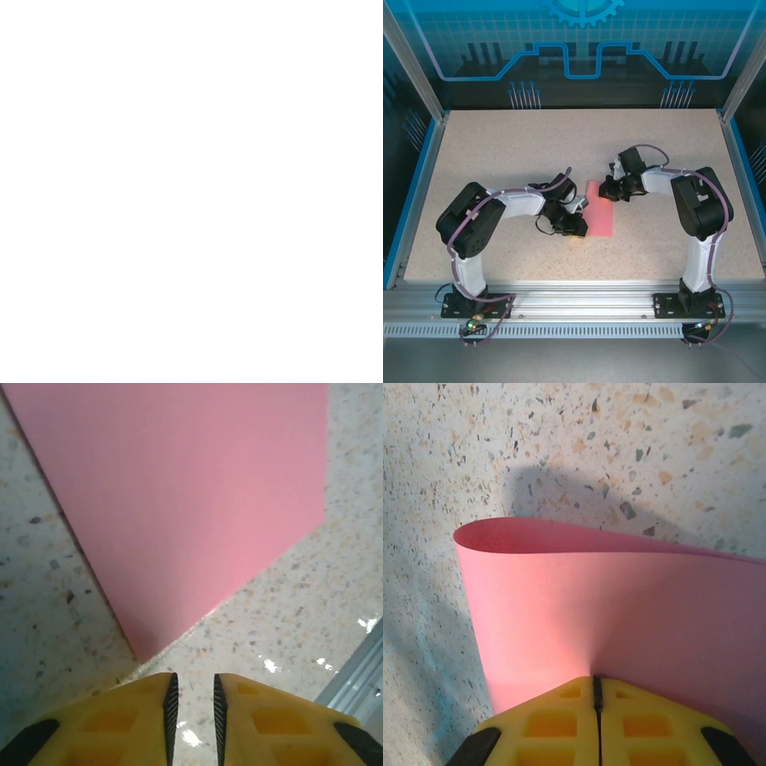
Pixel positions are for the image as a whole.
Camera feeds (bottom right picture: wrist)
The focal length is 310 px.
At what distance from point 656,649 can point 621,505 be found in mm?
37

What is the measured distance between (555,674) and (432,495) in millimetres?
96

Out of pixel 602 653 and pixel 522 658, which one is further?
pixel 522 658

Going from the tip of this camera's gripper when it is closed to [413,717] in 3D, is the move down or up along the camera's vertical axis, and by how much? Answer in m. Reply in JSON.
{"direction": "down", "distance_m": 0.071}

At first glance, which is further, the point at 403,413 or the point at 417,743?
the point at 417,743

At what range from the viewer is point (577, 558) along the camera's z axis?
8.2cm

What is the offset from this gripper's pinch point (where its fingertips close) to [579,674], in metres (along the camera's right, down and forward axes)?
(-0.006, -0.005, 0.002)

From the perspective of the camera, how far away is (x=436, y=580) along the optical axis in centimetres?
15.7

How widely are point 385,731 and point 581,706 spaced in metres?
0.33

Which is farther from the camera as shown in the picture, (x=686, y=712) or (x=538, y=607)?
(x=538, y=607)

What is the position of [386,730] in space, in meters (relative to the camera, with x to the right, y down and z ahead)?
(-0.178, 0.148, 0.305)

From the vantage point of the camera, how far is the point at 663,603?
71 millimetres

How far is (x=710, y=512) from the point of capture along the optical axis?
6.2 centimetres

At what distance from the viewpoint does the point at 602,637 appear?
8.4 cm

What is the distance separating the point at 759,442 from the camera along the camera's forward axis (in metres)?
0.05

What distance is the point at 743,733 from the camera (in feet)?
0.22

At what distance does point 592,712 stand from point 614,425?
66 mm

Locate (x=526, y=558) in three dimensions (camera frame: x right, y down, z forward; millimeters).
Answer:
(-14, -5, 92)

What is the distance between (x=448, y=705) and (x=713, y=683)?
0.16 metres

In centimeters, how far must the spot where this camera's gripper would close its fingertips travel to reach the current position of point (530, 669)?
2.7

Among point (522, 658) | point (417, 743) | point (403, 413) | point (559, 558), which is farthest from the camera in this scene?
point (417, 743)

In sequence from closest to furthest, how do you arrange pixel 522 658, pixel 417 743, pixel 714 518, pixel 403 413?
1. pixel 714 518
2. pixel 522 658
3. pixel 403 413
4. pixel 417 743

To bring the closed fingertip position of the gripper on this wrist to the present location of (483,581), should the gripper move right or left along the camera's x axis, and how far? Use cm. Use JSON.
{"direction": "left", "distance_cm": 3.8}

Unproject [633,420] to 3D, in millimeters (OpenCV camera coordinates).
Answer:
(13, -34, 69)

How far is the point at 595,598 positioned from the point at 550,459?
0.135 feet

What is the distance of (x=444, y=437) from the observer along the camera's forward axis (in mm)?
124

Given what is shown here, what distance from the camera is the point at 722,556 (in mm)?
61
